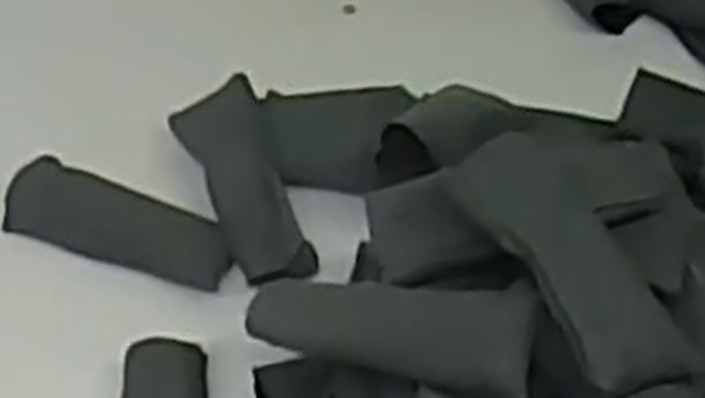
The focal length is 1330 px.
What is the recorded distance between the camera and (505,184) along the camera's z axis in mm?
466

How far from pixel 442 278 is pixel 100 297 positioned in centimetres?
15.5

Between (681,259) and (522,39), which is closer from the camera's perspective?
(681,259)

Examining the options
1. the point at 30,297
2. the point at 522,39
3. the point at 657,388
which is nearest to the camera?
the point at 657,388

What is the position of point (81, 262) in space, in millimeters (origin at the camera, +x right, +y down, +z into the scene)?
(-115, 27, 562)

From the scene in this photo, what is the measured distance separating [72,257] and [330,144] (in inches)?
4.94

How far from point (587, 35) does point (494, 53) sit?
5.8 cm

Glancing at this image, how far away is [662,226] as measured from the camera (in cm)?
48.3

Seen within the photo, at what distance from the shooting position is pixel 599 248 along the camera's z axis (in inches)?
17.98

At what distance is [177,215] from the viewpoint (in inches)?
22.56

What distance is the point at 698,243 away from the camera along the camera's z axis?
1.618 feet

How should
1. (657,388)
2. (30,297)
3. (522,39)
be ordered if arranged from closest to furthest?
(657,388) → (30,297) → (522,39)

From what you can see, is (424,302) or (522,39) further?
(522,39)

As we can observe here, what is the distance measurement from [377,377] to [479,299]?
4.6 centimetres

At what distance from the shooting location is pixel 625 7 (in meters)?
0.738

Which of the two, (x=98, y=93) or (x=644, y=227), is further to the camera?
(x=98, y=93)

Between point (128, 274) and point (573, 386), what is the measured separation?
20.4 cm

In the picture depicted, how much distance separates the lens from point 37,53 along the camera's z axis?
2.178 ft

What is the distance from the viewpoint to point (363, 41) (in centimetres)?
69.6

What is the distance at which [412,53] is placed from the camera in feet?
2.262

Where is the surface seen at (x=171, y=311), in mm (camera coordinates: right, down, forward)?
(-73, 46, 540)

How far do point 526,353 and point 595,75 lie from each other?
282 millimetres

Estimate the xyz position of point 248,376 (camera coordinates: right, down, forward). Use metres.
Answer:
(-0.041, 0.070, 0.527)
